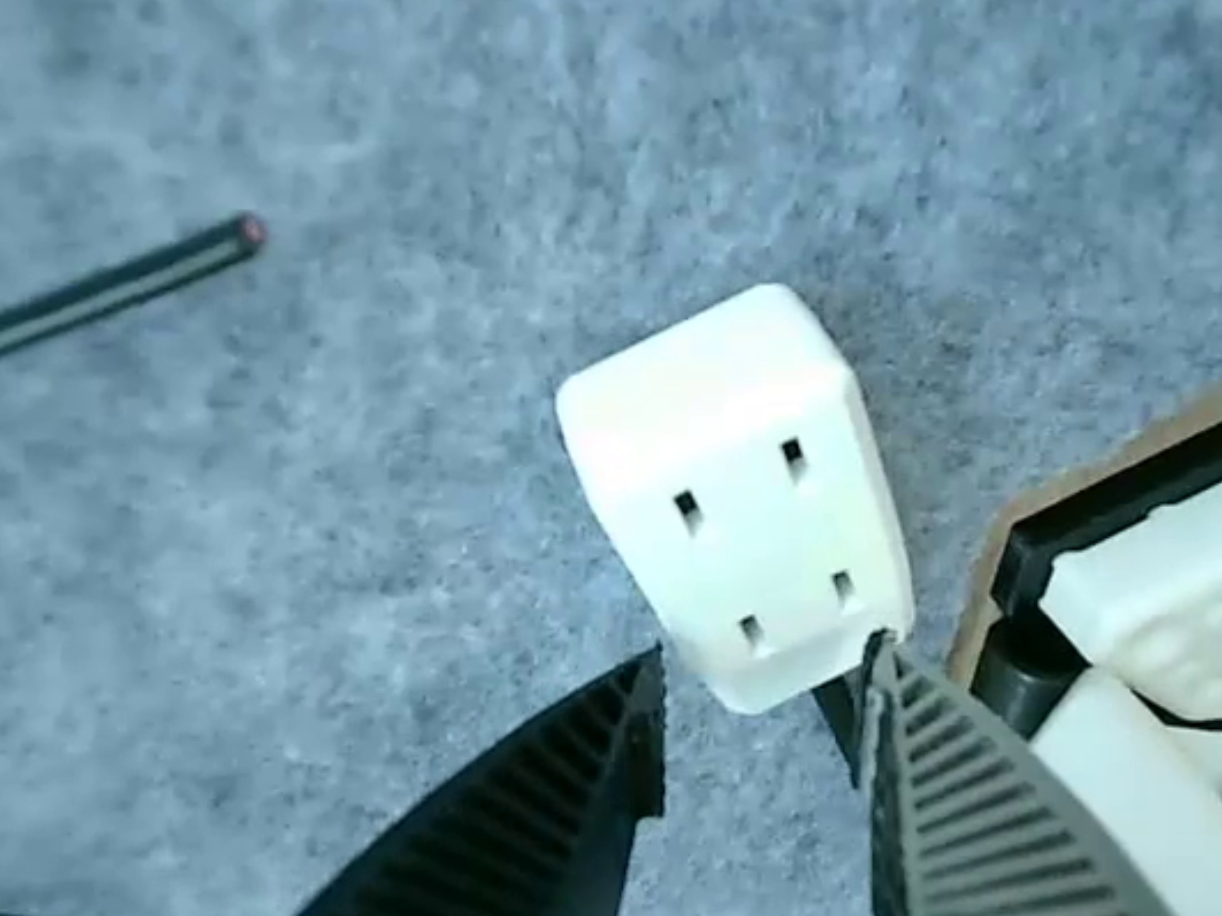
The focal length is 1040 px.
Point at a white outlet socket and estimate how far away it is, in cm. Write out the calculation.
Pixel: (730, 493)
Opposite edges: (627, 565), (872, 442)
Size in pixels = √((872 - 627)² + (565 - 442)²) = 274 px
Physical size ≈ 3.0 cm
Depth = focal length × physical size / size in pixels = 1040 × 3.0 / 274 = 11.4 cm
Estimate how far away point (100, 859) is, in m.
0.140
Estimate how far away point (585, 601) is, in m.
0.137
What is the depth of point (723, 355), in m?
0.111
